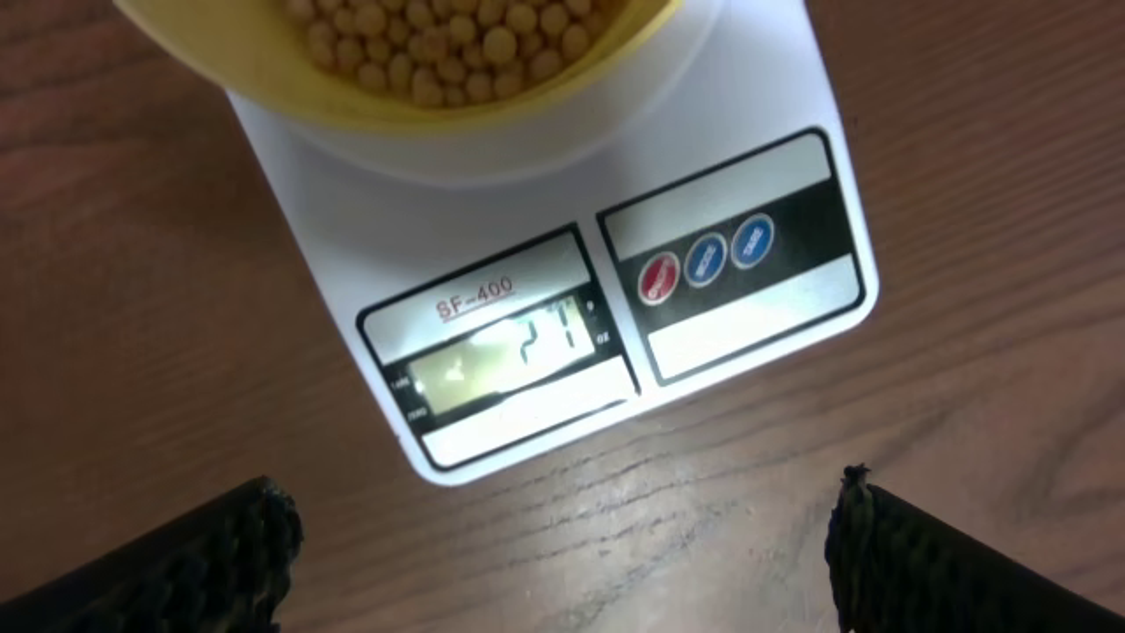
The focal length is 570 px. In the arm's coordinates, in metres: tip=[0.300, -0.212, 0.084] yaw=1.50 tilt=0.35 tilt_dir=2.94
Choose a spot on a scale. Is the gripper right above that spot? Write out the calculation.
Scale: at (630, 252)
Spot straight below the gripper: (551, 402)
Offset right in the image ≈ 0.022 m
Offset up in the image ≈ 0.045 m
Image right, in the arm's axes = (cos(yaw), sin(yaw)) = (cos(1.50), sin(1.50)) = (0.071, 0.997)
Image up, in the arm's axes = (-sin(yaw), cos(yaw)) = (-0.997, 0.071)
Move = offset right · image right + offset up · image up = 0.022 · (0.071, 0.997) + 0.045 · (-0.997, 0.071) = (-0.043, 0.025) m
Target = tip + move = (0.300, -0.212) + (-0.043, 0.025) = (0.257, -0.187) m
Length of the move = √((-0.043)² + 0.025²) = 0.050 m
Lined up (within 0.02 m)? 0.050 ≥ 0.02, so no
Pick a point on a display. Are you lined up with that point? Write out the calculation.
Display: at (529, 345)
Spot straight below the gripper: (551, 402)
Offset right in the image ≈ -0.006 m
Offset up in the image ≈ 0.018 m
Image right, in the arm's axes = (cos(yaw), sin(yaw)) = (cos(1.50), sin(1.50)) = (0.071, 0.997)
Image up, in the arm's axes = (-sin(yaw), cos(yaw)) = (-0.997, 0.071)
Move = offset right · image right + offset up · image up = -0.006 · (0.071, 0.997) + 0.018 · (-0.997, 0.071) = (-0.018, -0.005) m
Target = tip + move = (0.300, -0.212) + (-0.018, -0.005) = (0.282, -0.217) m
Length of the move = √((-0.018)² + (-0.005)²) = 0.019 m
Lined up (within 0.02 m)? 0.019 < 0.02, so yes
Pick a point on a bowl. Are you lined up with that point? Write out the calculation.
Bowl: at (236, 37)
Spot straight below the gripper: (551, 402)
Offset right in the image ≈ -0.060 m
Offset up in the image ≈ 0.082 m
Image right, in the arm's axes = (cos(yaw), sin(yaw)) = (cos(1.50), sin(1.50)) = (0.071, 0.997)
Image up, in the arm's axes = (-sin(yaw), cos(yaw)) = (-0.997, 0.071)
Move = offset right · image right + offset up · image up = -0.060 · (0.071, 0.997) + 0.082 · (-0.997, 0.071) = (-0.086, -0.054) m
Target = tip + move = (0.300, -0.212) + (-0.086, -0.054) = (0.214, -0.266) m
Length of the move = √((-0.086)² + (-0.054)²) = 0.102 m
Lined up (within 0.02 m)? 0.102 ≥ 0.02, so no
